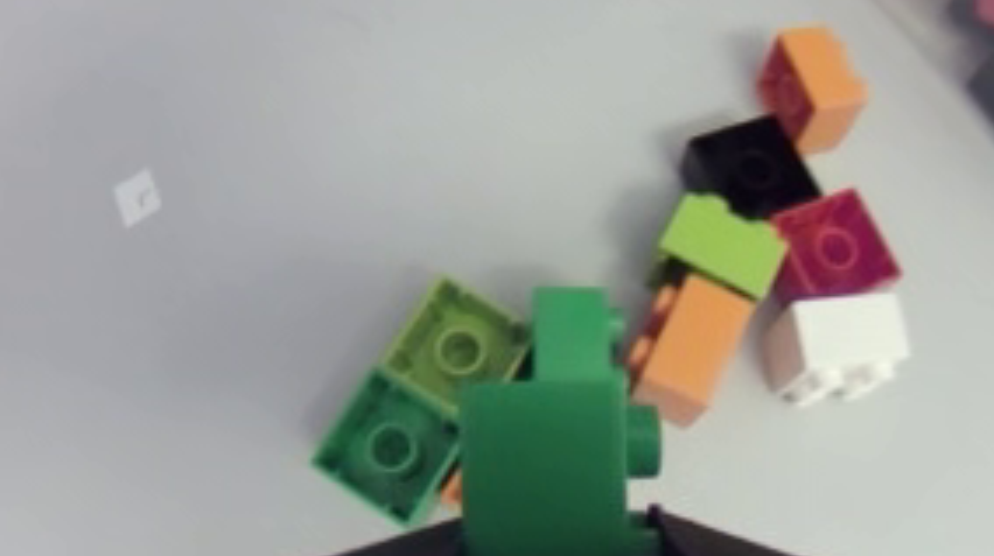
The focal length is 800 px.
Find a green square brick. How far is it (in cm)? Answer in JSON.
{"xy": [463, 340], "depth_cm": 21.7}
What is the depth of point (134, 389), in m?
0.222
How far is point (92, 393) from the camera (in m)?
0.221
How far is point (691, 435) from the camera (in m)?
0.227
